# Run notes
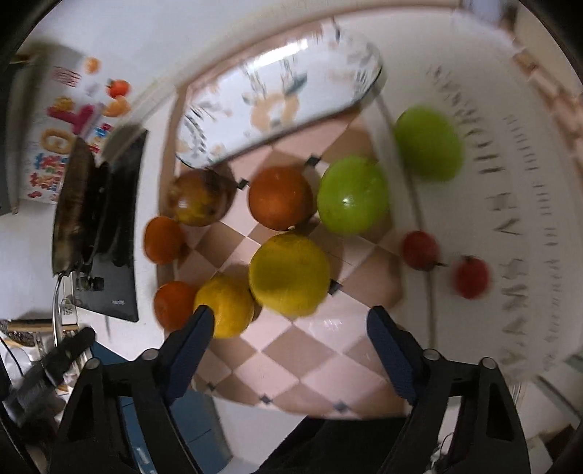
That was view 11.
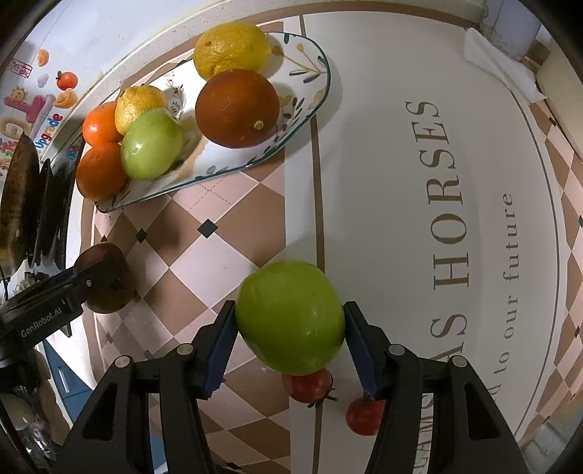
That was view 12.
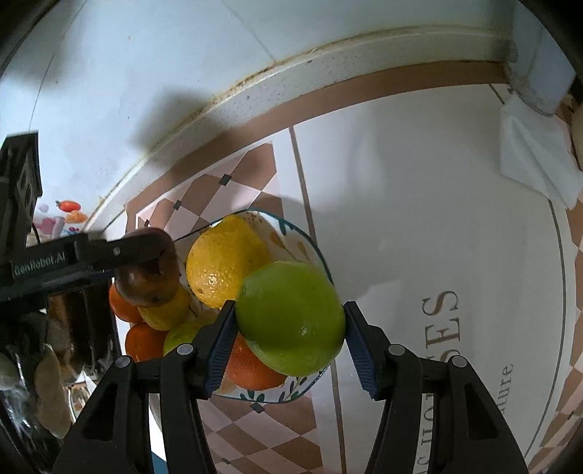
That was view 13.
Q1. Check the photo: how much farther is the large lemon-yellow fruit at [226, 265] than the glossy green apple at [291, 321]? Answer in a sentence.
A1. The large lemon-yellow fruit at [226, 265] is farther by 4.5cm.

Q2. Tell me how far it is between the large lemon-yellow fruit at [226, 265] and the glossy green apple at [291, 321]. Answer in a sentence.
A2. They're about 6.2cm apart.

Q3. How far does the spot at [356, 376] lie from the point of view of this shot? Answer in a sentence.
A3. It's about 14.7cm away.

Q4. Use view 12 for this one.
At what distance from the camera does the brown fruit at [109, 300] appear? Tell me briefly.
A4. Somewhere near 14.0cm.

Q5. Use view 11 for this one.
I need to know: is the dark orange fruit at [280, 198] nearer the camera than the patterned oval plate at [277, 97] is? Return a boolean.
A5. True

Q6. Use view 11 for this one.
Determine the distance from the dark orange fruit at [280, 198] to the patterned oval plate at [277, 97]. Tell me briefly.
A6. Roughly 14.1cm.

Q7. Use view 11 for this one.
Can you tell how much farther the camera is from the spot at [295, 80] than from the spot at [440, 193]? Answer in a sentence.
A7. It's 5.6cm farther away.

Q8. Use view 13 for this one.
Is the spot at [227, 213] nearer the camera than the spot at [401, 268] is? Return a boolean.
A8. False

